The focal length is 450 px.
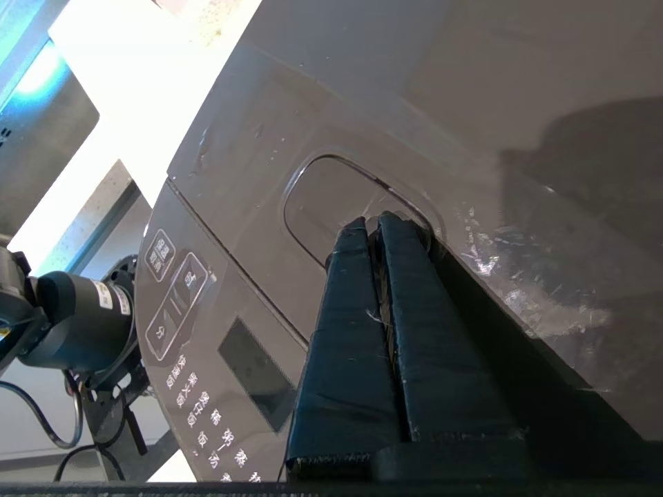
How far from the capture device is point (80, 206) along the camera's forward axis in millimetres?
649

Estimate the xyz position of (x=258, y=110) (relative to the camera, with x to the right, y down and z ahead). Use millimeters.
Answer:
(-34, -65, 209)

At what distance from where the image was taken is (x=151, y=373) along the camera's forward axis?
0.207m

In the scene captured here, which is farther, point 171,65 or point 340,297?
point 171,65

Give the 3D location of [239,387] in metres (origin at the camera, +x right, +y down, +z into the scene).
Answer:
(-0.035, 0.054, 0.173)

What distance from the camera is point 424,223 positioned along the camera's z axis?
14.0cm

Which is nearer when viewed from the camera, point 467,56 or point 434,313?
point 434,313

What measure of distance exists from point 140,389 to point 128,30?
55.1 cm

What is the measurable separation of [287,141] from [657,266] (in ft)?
0.461

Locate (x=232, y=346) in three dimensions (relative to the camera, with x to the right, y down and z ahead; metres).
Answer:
(-0.040, 0.040, 0.181)

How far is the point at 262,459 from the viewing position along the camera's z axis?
0.157 m

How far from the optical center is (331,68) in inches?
7.30

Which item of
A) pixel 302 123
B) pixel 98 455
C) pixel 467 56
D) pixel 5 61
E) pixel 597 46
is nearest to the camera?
pixel 597 46

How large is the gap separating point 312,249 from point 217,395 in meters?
0.072

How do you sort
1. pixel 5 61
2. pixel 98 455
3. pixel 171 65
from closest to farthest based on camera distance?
pixel 98 455 < pixel 171 65 < pixel 5 61

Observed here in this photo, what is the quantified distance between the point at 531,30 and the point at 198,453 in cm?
19.1

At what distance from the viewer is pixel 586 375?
10.4 centimetres

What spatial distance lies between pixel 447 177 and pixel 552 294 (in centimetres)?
4.8

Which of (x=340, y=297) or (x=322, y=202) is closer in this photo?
(x=340, y=297)

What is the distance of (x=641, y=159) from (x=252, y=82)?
170 mm

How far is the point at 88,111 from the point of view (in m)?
1.030

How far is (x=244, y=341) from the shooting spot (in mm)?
178

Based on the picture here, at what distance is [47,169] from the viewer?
1.061 metres
